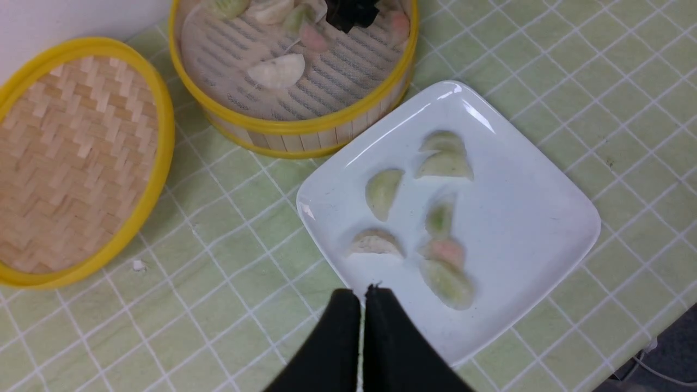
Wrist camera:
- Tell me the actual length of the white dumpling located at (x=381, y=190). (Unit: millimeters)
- 48 millimeters
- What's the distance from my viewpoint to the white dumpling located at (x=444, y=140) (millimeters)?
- 505 millimeters
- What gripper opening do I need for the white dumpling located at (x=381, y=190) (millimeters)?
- 32 millimeters
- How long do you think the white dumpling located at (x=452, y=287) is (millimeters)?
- 59 millimeters
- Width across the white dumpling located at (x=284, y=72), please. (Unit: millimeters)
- 31 millimeters
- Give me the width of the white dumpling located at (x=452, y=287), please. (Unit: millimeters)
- 31 millimeters
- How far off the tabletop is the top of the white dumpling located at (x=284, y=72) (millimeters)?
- 50 millimeters
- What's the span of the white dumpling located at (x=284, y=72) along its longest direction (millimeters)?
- 54 millimeters
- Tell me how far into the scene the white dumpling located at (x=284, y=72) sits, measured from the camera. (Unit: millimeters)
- 507 millimeters
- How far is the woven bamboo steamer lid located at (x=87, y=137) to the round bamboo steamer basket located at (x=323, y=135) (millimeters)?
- 249 millimeters
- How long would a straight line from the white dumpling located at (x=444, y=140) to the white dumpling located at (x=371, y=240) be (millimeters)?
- 131 millimeters
